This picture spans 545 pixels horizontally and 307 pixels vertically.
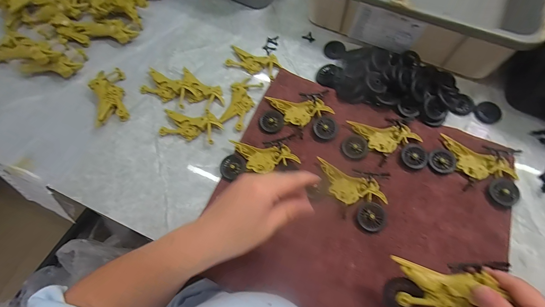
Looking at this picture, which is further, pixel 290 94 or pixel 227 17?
pixel 227 17

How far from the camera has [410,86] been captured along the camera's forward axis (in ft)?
1.304

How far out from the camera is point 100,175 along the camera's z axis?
0.400m

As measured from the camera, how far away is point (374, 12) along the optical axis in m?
0.405

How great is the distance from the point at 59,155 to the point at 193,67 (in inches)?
10.00

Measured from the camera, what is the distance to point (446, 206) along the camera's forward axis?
1.177 feet

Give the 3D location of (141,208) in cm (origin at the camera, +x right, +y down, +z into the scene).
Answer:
(-19.0, 7.9, 37.5)

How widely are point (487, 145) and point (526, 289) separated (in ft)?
0.689

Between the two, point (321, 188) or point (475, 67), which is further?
point (475, 67)

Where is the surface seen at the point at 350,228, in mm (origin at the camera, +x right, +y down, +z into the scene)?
(104, 100, 345)

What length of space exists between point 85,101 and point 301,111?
37.2cm

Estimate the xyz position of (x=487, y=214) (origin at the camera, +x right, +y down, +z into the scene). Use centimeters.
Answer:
(29.0, 8.3, 35.0)

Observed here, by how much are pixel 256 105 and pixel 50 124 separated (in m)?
0.354

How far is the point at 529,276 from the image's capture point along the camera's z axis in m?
0.323

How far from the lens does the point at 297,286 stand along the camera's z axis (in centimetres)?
32.5

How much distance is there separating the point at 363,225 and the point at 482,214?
0.163 metres

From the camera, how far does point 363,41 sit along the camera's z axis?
0.465m

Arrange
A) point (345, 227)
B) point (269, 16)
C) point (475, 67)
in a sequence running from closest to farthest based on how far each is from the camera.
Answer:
point (345, 227)
point (475, 67)
point (269, 16)

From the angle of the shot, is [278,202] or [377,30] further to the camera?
[377,30]

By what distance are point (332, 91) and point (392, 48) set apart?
0.135 m

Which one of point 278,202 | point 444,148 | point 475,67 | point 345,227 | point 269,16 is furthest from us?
point 269,16

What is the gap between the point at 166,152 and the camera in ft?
1.338

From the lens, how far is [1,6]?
492mm
